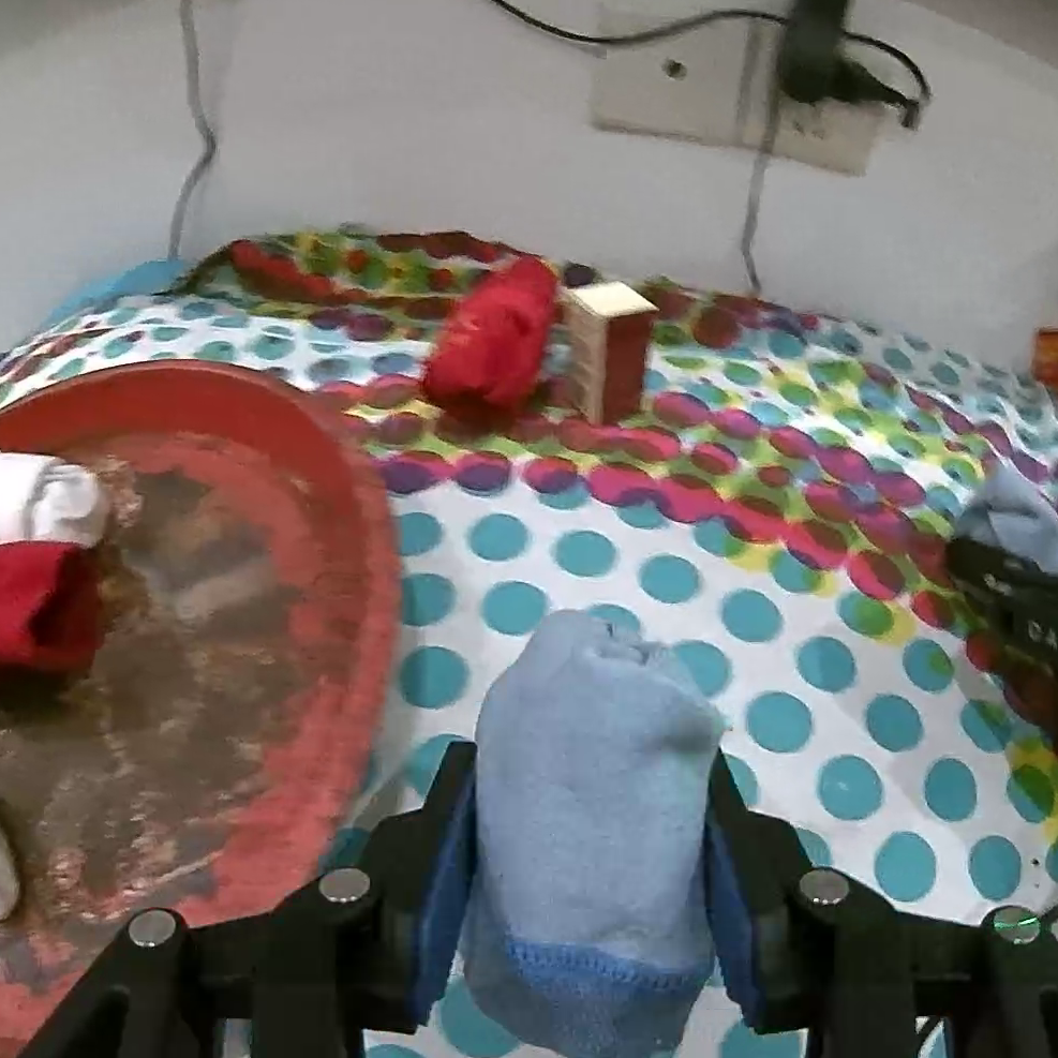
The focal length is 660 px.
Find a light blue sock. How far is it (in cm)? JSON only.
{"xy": [593, 808], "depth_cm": 8.8}
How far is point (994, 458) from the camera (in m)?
0.328
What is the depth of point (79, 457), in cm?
26.8
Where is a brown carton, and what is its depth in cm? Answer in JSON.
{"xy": [610, 346], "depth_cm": 27.5}
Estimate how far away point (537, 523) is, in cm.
26.5
